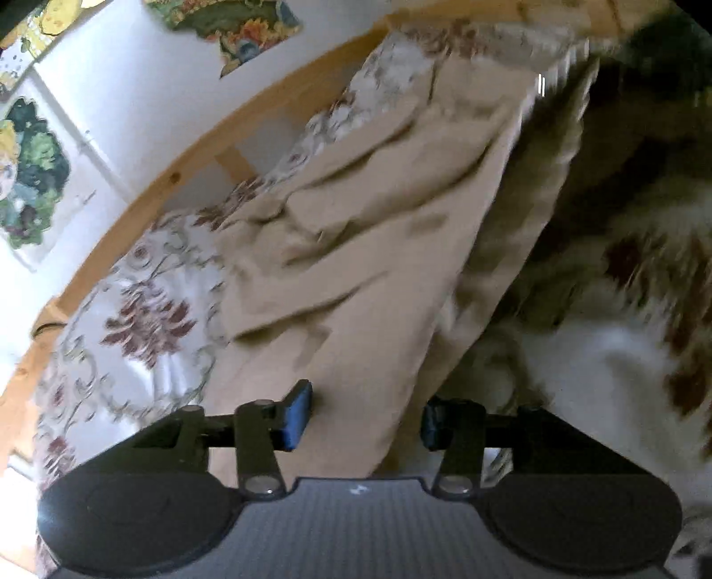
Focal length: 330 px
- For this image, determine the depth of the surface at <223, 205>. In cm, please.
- The surface at <223, 205> sits about 57 cm away.
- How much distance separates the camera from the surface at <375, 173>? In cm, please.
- About 34 cm.
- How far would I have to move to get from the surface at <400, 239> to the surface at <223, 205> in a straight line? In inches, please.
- Roughly 17 in.
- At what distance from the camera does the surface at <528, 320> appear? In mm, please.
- 186 mm.
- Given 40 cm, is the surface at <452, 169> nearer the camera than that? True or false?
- True.
